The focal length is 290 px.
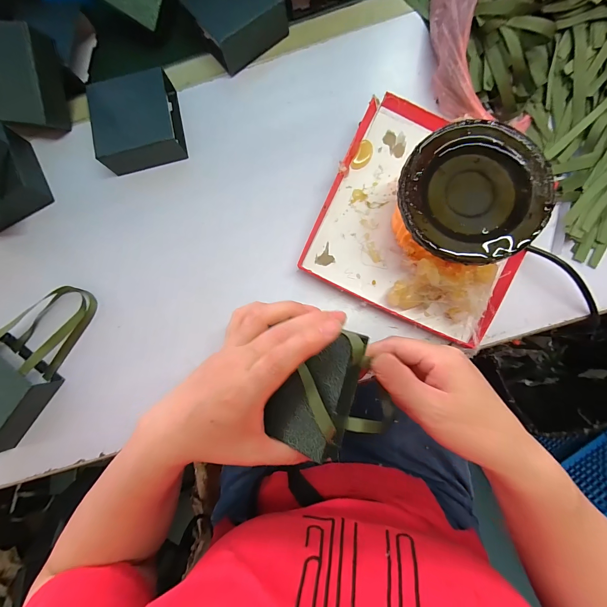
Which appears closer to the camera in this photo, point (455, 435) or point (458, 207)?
point (455, 435)

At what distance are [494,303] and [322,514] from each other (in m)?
0.251

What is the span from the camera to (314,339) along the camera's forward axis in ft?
0.598

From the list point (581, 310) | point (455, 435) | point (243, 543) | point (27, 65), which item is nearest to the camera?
point (455, 435)

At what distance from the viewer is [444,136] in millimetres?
237

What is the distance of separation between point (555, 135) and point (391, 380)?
12.94 inches

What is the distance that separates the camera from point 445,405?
0.658 ft

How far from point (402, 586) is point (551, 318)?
0.269m

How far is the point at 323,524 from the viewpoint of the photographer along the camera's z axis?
0.771ft

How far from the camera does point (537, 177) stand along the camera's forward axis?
229mm

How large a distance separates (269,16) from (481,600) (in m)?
0.550

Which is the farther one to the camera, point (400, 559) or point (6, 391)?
point (6, 391)

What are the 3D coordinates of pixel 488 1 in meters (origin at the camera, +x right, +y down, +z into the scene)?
(0.180, -0.294, 0.283)

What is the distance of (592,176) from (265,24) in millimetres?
387

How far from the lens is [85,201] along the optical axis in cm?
38.0

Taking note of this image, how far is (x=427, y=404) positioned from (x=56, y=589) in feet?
1.022

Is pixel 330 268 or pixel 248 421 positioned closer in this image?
pixel 248 421

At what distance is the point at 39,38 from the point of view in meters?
0.315

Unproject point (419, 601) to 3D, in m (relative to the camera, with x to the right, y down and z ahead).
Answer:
(0.072, 0.186, 0.181)

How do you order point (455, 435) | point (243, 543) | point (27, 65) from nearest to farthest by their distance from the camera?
point (455, 435) → point (243, 543) → point (27, 65)

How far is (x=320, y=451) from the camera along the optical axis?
0.200 meters

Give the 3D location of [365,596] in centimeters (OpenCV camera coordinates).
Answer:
(3.9, 18.7, 18.5)

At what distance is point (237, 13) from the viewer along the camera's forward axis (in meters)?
0.322
